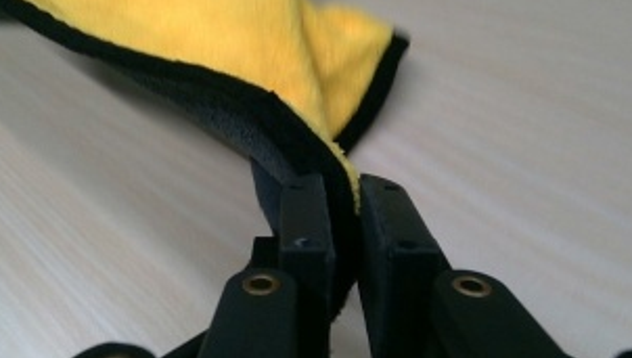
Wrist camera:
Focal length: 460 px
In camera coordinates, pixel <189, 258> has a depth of 6.6 inches.
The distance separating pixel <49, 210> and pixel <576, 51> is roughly 9.6 inches.
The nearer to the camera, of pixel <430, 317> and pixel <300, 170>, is pixel <430, 317>.
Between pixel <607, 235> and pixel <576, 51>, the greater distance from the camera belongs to pixel <576, 51>.
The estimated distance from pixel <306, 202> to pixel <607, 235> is 5.2 inches.
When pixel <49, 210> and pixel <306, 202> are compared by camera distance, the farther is pixel <49, 210>.
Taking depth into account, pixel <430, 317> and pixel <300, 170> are 1.7 inches apart.
